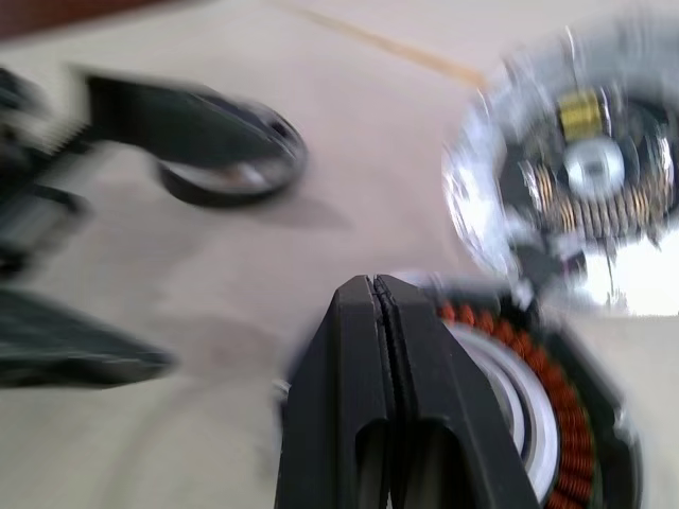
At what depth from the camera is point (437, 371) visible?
0.064 meters

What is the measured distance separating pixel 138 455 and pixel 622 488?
0.135 m

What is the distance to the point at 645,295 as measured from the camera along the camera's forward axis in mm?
118

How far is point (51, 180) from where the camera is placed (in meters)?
0.134

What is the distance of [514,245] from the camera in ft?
0.449

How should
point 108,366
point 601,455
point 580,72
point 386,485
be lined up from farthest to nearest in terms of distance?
1. point 580,72
2. point 601,455
3. point 108,366
4. point 386,485

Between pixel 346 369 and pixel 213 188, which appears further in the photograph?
pixel 213 188

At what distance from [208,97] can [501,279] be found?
0.109 m

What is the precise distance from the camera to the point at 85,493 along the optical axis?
0.125 metres

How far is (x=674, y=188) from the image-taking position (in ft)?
0.401

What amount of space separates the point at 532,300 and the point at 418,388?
8.5 centimetres

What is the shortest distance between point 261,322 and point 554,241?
10.9 cm

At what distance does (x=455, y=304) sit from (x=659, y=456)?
72 mm

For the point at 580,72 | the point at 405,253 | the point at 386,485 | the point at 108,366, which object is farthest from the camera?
the point at 405,253

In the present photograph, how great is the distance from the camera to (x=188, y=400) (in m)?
0.144

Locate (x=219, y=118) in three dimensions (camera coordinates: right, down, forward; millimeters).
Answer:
(-35, -41, 127)

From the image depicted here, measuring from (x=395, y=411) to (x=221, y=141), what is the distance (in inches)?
3.96

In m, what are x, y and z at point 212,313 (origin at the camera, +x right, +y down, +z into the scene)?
(-0.049, 0.024, 0.171)

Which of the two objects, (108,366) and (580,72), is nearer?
(108,366)

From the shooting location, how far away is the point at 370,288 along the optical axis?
0.085 m

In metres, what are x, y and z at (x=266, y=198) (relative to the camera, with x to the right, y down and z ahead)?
(-0.036, -0.030, 0.226)

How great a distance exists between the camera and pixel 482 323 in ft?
0.439

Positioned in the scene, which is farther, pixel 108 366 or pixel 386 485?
pixel 108 366
